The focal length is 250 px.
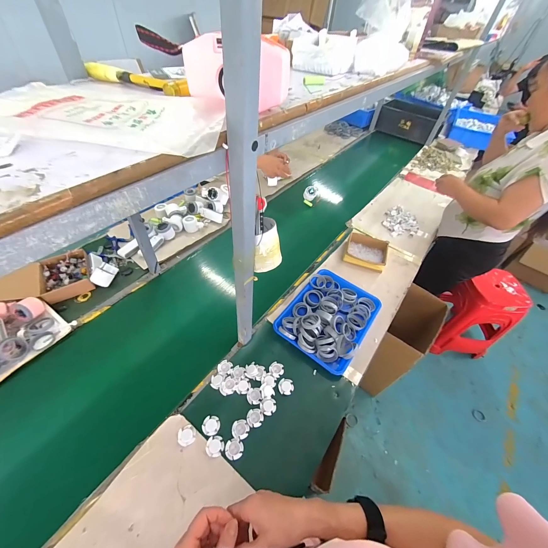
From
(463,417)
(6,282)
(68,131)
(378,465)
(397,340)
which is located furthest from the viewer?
(463,417)

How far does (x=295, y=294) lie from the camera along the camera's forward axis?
877mm

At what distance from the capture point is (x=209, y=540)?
1.091ft

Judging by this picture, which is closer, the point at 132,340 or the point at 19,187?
the point at 19,187

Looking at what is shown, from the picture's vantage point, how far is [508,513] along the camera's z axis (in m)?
0.26

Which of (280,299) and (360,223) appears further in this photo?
(360,223)

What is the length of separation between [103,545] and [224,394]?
326 mm

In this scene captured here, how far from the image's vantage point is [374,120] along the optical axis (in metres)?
1.90

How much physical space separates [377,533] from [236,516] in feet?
0.59

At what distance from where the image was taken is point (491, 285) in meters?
1.24

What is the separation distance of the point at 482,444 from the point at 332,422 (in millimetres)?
1205

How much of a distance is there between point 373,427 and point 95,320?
1294 mm

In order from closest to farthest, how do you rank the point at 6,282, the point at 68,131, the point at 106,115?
the point at 68,131, the point at 106,115, the point at 6,282

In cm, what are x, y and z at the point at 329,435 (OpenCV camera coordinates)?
(13.5, 39.4, 61.4)

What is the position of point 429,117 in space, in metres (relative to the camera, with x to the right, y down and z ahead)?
(1.042, -1.048, 1.687)

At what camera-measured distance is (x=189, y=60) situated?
1.174ft

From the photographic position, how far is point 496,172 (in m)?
0.86

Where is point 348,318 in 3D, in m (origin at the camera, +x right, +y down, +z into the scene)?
(0.240, 0.143, 0.814)

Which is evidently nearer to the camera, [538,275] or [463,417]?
[463,417]

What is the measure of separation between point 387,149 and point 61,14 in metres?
1.97

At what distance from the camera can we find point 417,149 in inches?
69.69

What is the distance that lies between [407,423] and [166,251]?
1409 millimetres

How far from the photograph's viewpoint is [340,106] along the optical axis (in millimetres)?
541
